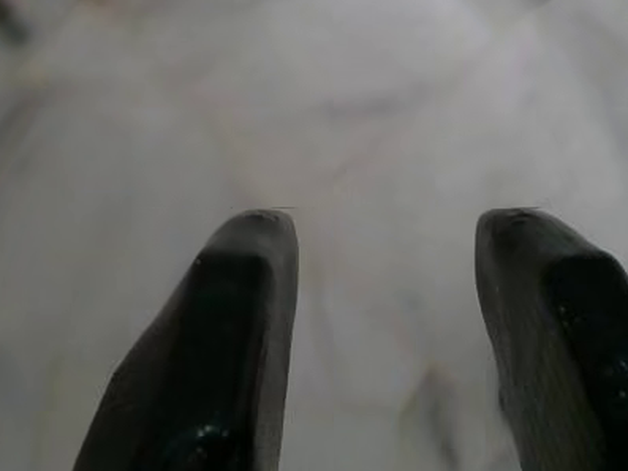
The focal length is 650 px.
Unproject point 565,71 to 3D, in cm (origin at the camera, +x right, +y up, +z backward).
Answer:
(27.4, 17.8, -67.9)

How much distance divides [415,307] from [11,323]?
49.4cm

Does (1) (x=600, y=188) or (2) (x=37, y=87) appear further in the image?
(2) (x=37, y=87)

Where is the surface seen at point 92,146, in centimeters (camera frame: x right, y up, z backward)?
(-27.3, 11.1, -80.2)

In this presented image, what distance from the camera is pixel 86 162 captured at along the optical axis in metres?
0.803

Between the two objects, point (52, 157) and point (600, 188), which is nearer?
point (600, 188)

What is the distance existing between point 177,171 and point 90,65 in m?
0.178

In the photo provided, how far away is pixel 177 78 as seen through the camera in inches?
30.90

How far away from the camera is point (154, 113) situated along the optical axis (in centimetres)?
78.9

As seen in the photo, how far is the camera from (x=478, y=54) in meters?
0.709

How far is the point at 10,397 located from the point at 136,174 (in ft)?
1.008

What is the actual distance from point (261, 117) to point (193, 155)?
9.5cm

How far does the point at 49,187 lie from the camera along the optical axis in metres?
0.811

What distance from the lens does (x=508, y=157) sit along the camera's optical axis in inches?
26.48

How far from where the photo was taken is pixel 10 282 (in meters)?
0.816

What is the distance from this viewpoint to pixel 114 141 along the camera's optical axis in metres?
0.797

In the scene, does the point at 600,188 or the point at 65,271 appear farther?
the point at 65,271

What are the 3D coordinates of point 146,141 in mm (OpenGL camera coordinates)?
(-204, 115, -791)

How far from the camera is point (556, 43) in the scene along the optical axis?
689mm

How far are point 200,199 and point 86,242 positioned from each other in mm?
153

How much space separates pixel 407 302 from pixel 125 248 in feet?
1.142
